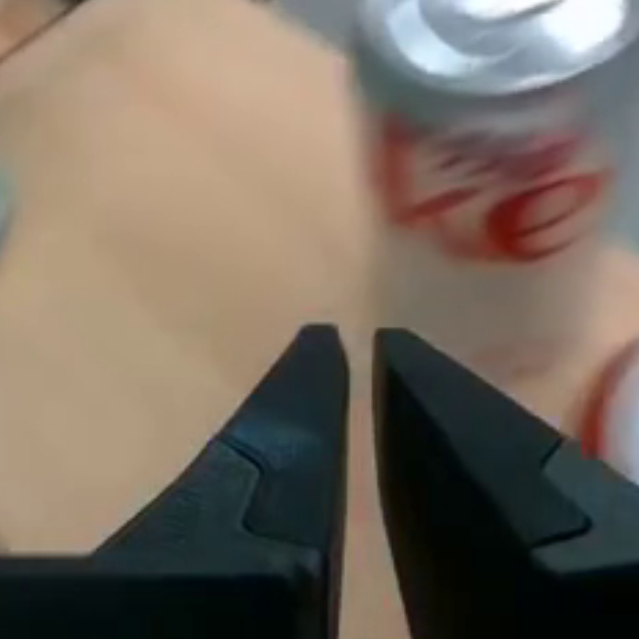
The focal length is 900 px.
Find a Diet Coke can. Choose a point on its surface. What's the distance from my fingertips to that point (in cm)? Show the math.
Where the fingertips would meet: at (382, 378), depth ≈ 10.9 cm
Diet Coke can: at (505, 4), depth ≈ 17.9 cm
Forward = object depth - fingertip depth = 17.9 - 10.9 = 7.0 cm
Right of the fingertips ≈ 3.1 cm
Down from the fingertips ≈ -6.3 cm
Distance = √(forward² + right² + down²) = √(7.0² + 3.1² + (-6.3)²) = 9.9 cm
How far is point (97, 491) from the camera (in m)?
0.265
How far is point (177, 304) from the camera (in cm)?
29.7
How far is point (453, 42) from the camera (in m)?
0.176
